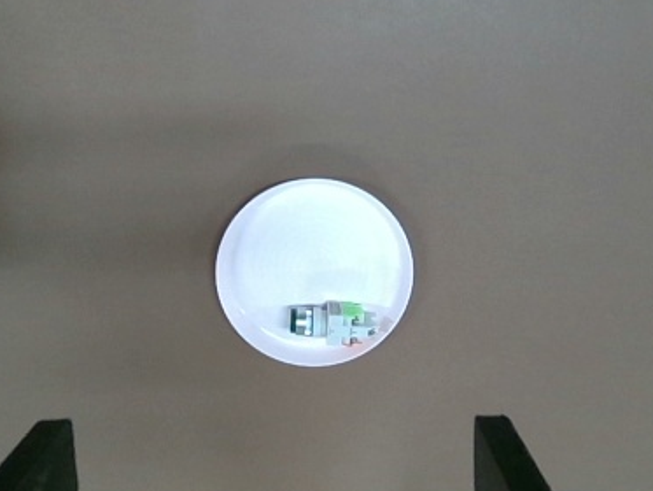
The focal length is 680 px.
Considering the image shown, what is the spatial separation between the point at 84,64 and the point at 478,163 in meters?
0.370

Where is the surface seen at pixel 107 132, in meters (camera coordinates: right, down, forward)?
(-0.200, -0.104, 0.610)

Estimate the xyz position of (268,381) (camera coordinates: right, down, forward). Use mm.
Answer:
(-58, 133, 687)

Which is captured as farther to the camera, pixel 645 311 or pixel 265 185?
pixel 645 311

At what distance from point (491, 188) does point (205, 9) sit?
1.010 feet

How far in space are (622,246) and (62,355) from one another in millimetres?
555

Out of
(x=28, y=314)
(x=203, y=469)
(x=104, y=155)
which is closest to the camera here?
(x=104, y=155)

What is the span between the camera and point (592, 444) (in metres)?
0.719

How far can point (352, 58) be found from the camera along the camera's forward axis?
0.597 metres

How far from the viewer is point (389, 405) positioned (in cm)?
69.9

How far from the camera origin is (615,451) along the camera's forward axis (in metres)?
0.722

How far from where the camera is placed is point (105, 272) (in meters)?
0.649

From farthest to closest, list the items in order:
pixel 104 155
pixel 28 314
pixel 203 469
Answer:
pixel 203 469
pixel 28 314
pixel 104 155

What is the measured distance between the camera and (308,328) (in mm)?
645

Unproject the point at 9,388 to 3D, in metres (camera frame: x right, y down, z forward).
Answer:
(-0.315, 0.141, 0.681)

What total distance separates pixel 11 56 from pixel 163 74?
137 millimetres

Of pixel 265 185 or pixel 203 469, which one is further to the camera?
pixel 203 469

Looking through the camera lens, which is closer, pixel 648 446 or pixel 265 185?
pixel 265 185

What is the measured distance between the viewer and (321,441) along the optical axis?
0.708 metres

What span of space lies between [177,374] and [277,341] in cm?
10.8

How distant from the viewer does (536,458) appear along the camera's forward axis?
0.722m

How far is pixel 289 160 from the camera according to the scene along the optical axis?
623 mm

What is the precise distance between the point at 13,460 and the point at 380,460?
62.2 centimetres
